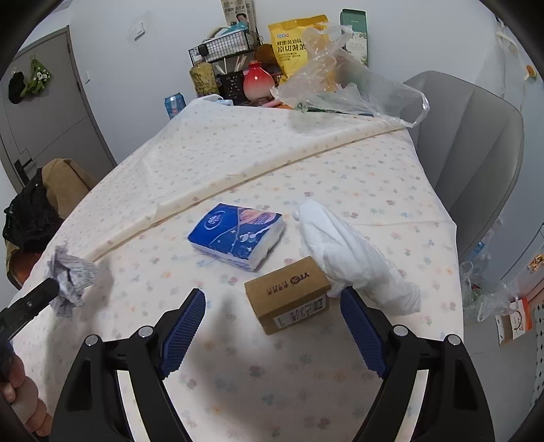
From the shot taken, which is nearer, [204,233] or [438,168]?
[204,233]

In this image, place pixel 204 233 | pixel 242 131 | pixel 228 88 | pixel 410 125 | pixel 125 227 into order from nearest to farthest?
pixel 204 233 < pixel 125 227 < pixel 410 125 < pixel 242 131 < pixel 228 88

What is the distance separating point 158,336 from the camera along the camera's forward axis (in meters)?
0.070

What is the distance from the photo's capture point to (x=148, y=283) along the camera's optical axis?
0.169 metres

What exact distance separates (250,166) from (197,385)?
23.0cm

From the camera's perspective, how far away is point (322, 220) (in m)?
0.125

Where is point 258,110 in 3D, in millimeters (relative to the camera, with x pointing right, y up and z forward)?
(-29, 258, 386)

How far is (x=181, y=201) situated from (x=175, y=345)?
18.5 cm

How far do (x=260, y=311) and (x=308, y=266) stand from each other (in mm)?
39

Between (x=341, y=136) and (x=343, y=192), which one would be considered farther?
(x=341, y=136)

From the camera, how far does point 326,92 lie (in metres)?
0.254

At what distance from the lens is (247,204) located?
0.221 metres

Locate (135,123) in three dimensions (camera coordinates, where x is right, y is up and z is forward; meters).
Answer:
(-0.908, 0.729, 1.031)

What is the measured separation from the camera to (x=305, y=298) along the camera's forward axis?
0.110 meters

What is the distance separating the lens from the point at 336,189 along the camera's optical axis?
8.47 inches

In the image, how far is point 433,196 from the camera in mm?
191

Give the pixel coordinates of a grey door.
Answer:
(44, 112)

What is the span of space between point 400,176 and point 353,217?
107mm

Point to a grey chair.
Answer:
(476,143)
